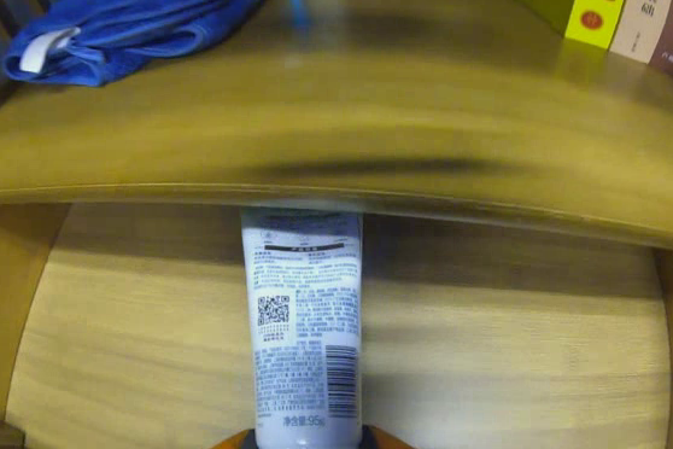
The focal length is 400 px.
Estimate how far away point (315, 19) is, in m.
0.20
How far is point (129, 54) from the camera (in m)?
0.18
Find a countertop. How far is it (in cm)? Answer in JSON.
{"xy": [372, 133], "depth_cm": 14.4}
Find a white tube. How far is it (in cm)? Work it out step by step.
Location: (302, 338)
Edges: (253, 361), (360, 361)
Apparent size = 360 - 253 = 107 px
Actual size ≈ 3.7 cm
Distance from the camera = focal length · actual size / apparent size = 400 · 3.7 / 107 = 13.8 cm
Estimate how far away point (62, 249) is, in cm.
26.8
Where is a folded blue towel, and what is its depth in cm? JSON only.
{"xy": [148, 6], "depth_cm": 15.3}
